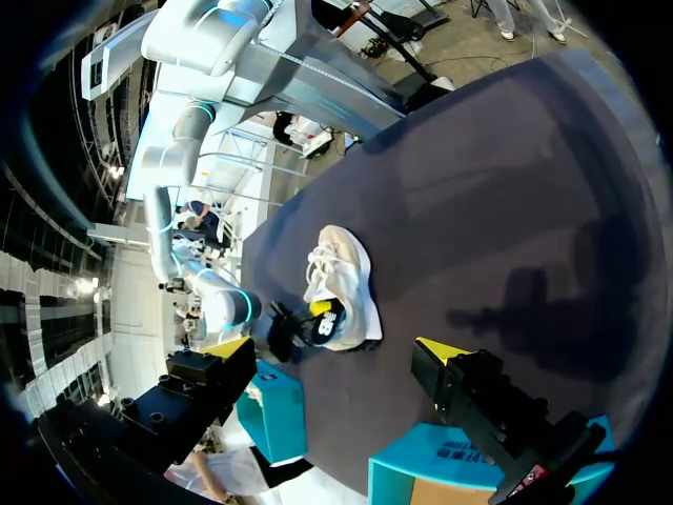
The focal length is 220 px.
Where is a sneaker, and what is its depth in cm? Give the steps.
Pixel: (340, 267)
Edges: (328, 226), (348, 349)
Size in pixels = √((348 - 328)² + (349 - 226)²) = 125 px
True size ≈ 26.3 cm
Distance from the camera = focal length × true size / size in pixels = 220 × 26.3 / 125 = 46.3 cm
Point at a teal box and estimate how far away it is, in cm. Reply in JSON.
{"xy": [277, 426], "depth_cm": 51.7}
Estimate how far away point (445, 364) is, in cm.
6.8
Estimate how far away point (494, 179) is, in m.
0.277
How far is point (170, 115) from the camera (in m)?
0.486
